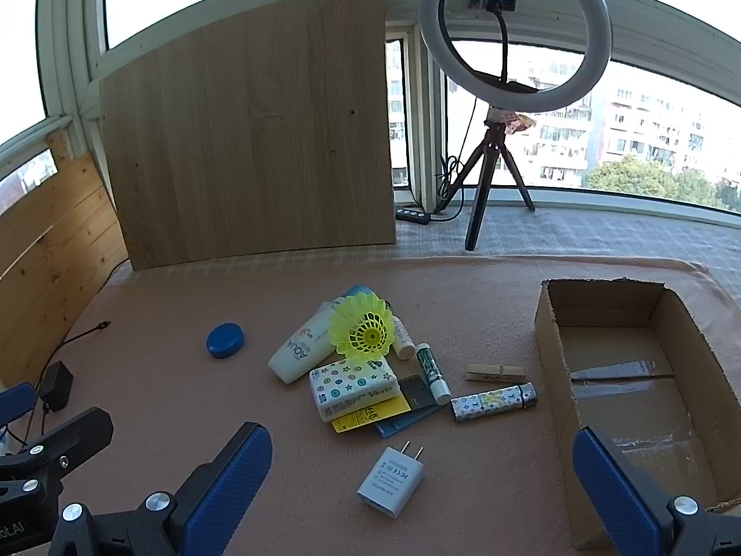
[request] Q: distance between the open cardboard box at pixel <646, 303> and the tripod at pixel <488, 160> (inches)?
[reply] I get 11.2 in.
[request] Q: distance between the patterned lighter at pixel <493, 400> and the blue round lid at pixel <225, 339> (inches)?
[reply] I get 11.6 in.
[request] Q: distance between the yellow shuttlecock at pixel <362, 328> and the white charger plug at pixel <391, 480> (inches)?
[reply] I get 5.4 in.
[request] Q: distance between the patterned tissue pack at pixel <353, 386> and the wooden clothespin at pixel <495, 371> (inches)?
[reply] I get 5.1 in.
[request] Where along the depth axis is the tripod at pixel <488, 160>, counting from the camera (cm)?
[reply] Looks like 46.4 cm.
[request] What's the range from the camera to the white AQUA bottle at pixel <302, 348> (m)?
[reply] 0.337 m.
